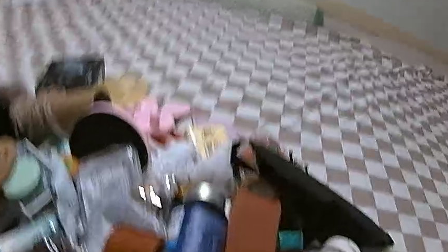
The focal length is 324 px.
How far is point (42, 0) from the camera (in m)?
0.753
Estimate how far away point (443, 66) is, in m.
1.068
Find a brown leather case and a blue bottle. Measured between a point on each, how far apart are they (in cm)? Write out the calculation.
Brown leather case: pixel (252, 241), depth ≈ 27.7 cm
Blue bottle: pixel (199, 241), depth ≈ 24.7 cm
Difference across the image ≈ 4.5 cm
Depth difference = 27.7 - 24.7 = 3.0 cm
Total distance = sqrt(difference across the image^2 + depth difference^2) = sqrt(4.5^2 + 3.0^2) = 5.4 cm
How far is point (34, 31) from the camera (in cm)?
61.9
